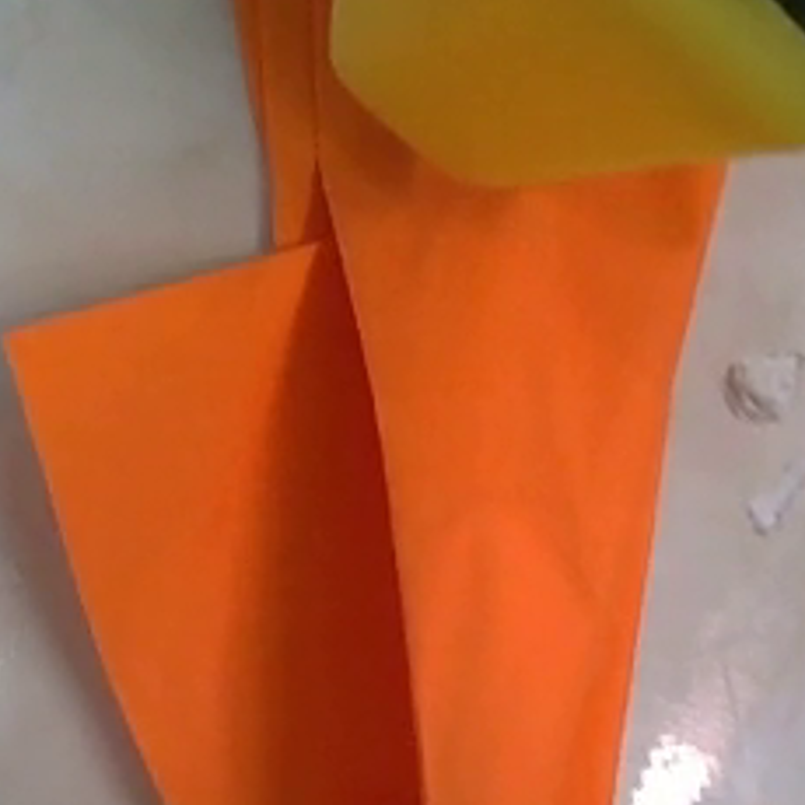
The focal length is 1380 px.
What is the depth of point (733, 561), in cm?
12.2
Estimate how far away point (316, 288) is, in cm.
10.7
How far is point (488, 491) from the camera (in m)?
0.11
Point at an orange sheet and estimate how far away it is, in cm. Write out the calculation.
Location: (351, 467)
Opposite edges: (24, 329), (663, 435)
Size in the image = √((663 − 24)² + (435 − 329)²) = 648 px
True size ≈ 5.4 cm
Depth = focal length × true size ÷ size in the image = 1380 × 5.4 ÷ 648 = 11.5 cm
